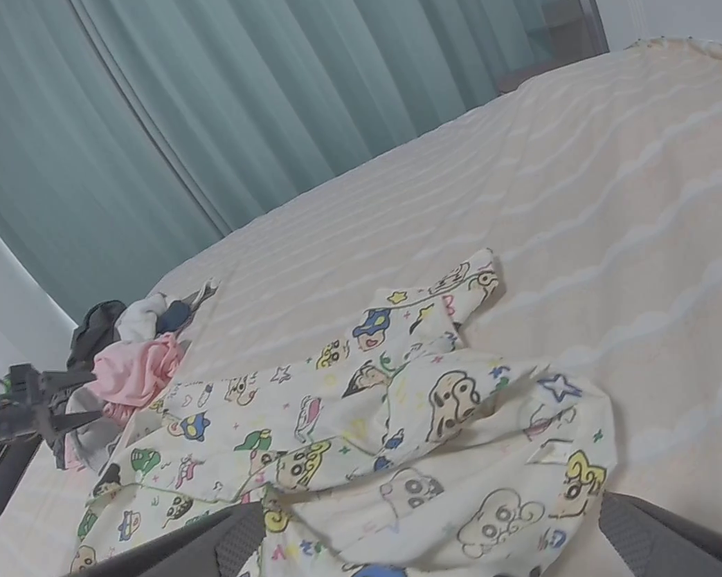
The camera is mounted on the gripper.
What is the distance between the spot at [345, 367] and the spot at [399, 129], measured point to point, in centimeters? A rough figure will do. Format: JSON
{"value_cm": 130}
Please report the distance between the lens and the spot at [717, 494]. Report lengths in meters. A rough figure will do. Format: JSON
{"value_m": 0.10}
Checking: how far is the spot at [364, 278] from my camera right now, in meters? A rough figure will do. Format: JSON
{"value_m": 0.49}
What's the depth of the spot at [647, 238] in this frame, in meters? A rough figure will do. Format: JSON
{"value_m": 0.22}
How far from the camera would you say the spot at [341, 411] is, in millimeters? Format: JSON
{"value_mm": 278}
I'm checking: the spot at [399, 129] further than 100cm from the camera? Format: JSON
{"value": true}
